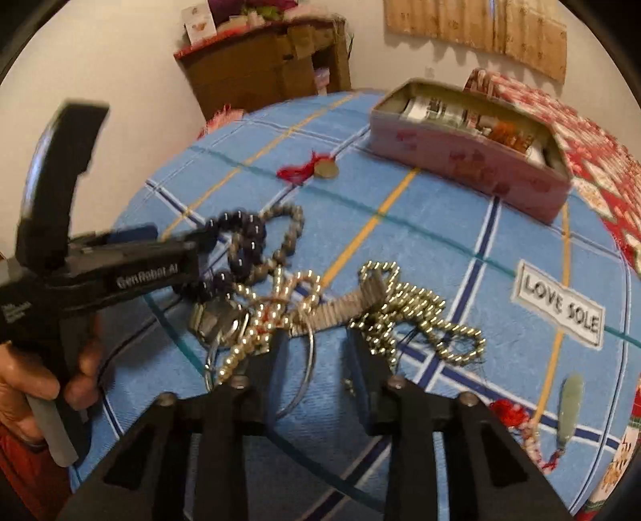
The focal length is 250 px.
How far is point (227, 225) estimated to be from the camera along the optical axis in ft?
0.595

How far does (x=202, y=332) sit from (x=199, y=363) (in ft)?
0.064

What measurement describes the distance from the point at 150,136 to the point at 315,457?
133.2 cm

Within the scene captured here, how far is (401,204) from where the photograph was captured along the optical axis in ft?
0.571

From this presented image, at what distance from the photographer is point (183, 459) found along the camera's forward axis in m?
0.053

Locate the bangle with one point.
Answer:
(308, 372)

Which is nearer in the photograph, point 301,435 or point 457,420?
point 457,420

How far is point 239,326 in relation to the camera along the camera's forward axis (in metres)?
0.133

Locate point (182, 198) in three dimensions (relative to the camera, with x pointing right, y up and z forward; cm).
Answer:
(-13.6, 7.9, 22.3)

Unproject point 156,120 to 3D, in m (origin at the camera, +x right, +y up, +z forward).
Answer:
(-0.768, 0.754, 0.850)

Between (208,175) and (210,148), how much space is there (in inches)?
2.75

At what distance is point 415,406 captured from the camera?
0.208 ft

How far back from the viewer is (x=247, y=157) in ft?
0.800

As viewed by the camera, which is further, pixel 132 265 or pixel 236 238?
pixel 236 238

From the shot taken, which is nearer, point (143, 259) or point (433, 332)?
point (143, 259)

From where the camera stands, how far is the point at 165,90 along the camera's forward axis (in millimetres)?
806

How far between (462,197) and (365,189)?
0.084 m

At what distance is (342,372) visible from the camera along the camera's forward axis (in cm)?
11.6
